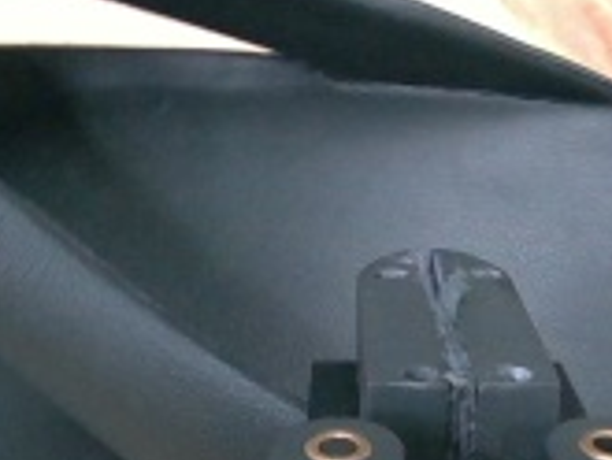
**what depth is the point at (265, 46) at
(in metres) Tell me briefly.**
0.184 meters from the camera.

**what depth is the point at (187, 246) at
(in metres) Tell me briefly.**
0.172 meters from the camera.

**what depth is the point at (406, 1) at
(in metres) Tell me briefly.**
0.173 meters from the camera.

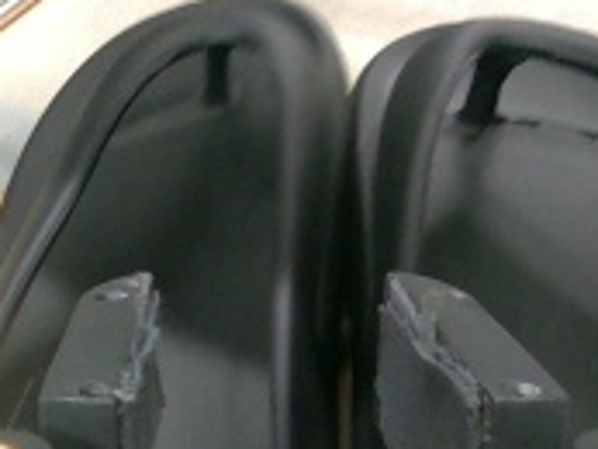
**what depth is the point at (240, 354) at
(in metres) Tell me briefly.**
0.173 meters from the camera.

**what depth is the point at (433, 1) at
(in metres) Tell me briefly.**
0.344 meters from the camera.

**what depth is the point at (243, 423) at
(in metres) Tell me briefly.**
0.163 meters from the camera.

